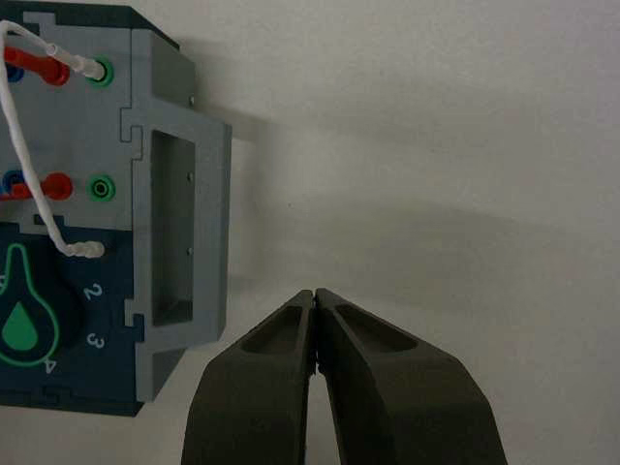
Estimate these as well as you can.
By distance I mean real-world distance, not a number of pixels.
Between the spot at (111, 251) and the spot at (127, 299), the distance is 0.027 m.
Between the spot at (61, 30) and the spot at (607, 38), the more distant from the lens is the spot at (607, 38).
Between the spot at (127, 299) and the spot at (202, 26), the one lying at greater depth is the spot at (202, 26).
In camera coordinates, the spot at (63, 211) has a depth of 0.201 m.
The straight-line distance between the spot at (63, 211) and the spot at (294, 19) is 0.186 m.
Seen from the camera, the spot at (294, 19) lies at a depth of 0.270 m.
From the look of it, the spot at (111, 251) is 0.205 m from the camera.
